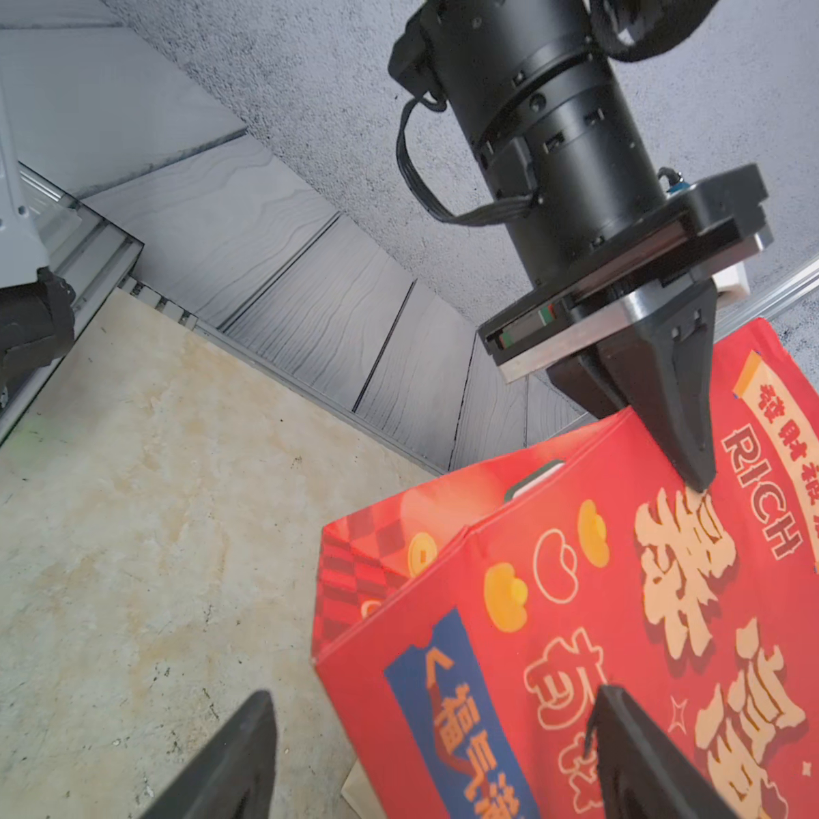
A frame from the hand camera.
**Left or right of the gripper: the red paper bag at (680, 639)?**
right

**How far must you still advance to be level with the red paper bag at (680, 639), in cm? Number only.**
5.0

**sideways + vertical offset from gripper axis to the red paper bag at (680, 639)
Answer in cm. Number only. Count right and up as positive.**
(8.1, -4.1)

